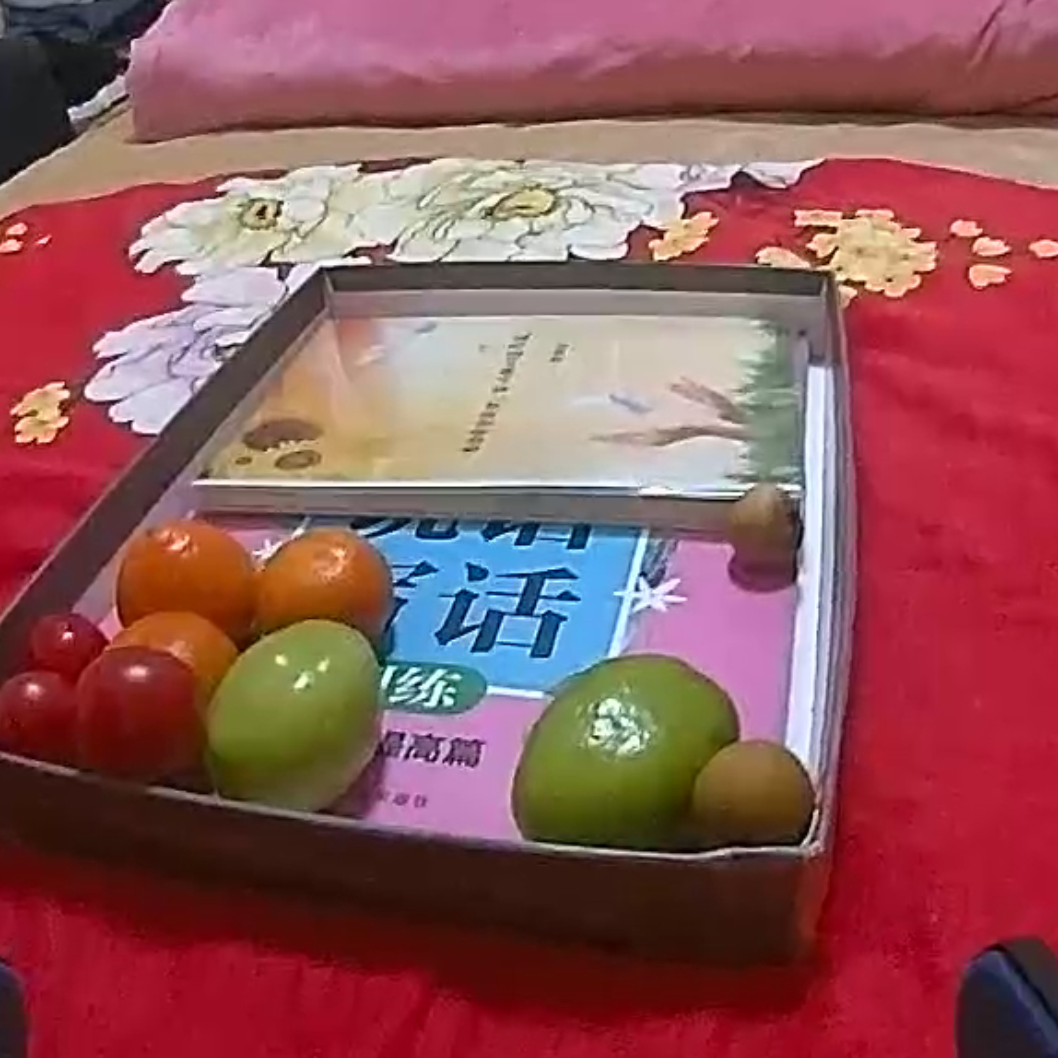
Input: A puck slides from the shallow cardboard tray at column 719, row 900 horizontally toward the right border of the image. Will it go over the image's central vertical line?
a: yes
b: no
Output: b
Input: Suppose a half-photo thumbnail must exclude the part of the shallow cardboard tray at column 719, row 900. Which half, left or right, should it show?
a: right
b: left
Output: b
